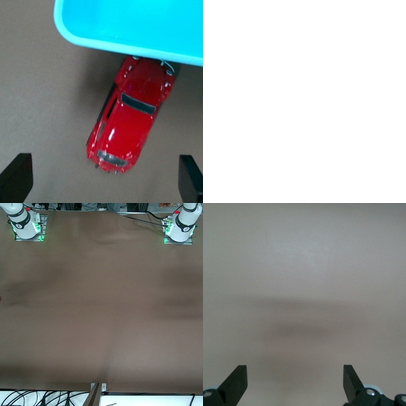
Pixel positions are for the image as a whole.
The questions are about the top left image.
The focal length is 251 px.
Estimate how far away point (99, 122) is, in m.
0.218
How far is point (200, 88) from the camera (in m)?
0.235
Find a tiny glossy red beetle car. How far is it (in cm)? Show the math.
Location: (132, 121)
Edge pixels: (105, 102), (152, 125)
Size in pixels = √((152 − 105)² + (125 − 102)²) = 52 px
Real size ≈ 4.5 cm
Depth = focal length × real size / size in pixels = 251 × 4.5 / 52 = 21.7 cm
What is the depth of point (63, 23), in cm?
12.4
